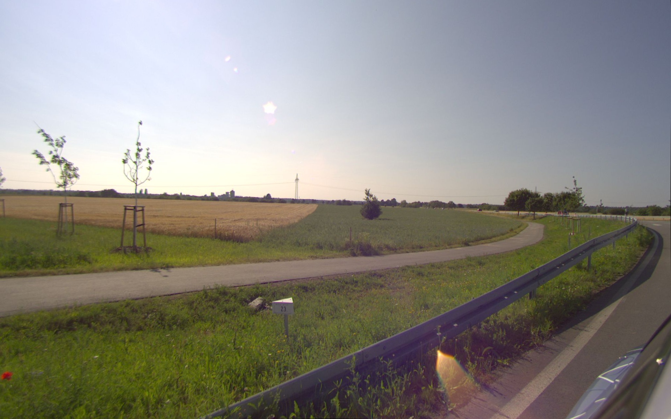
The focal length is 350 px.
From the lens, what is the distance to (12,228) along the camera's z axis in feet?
71.8

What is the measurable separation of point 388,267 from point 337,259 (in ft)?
8.45

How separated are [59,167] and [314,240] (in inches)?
598

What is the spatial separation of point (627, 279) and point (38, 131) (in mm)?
26130

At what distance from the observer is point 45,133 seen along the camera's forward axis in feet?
64.3

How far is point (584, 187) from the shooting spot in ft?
121

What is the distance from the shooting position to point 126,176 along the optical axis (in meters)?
13.8

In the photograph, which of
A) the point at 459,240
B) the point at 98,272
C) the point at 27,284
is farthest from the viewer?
the point at 459,240

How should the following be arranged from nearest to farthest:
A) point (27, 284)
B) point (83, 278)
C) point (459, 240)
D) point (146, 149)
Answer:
point (27, 284), point (83, 278), point (146, 149), point (459, 240)

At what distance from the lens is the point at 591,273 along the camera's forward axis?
7478 millimetres

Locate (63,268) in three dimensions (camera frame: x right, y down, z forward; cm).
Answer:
(-716, 162, 927)

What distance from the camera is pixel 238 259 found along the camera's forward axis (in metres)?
12.5

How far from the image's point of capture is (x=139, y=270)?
955 centimetres

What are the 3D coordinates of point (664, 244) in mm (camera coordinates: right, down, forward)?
(12592, 1424, 13103)

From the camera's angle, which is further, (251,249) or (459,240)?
(459,240)

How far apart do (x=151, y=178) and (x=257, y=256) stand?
18.2 ft

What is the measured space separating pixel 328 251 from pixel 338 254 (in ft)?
3.68

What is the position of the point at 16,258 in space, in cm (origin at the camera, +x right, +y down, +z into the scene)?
(-842, 137, 928)

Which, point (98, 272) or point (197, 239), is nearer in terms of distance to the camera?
point (98, 272)

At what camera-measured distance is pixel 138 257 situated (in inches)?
465

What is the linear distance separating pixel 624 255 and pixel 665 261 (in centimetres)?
108

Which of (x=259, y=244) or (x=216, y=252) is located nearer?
(x=216, y=252)

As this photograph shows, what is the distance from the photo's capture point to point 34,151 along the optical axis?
64.1ft
